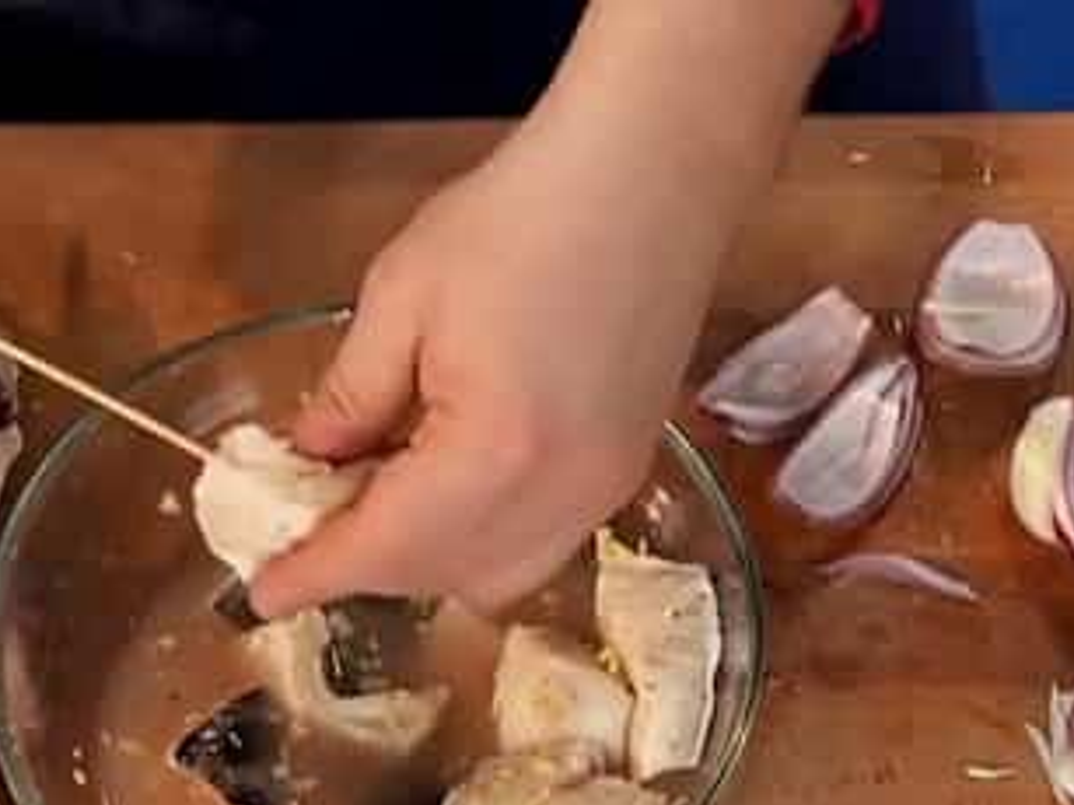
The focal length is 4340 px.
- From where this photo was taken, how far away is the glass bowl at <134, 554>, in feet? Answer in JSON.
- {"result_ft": 4.0}
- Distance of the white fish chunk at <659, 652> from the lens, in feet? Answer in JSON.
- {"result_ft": 3.9}
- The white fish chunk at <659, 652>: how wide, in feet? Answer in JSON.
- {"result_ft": 0.1}
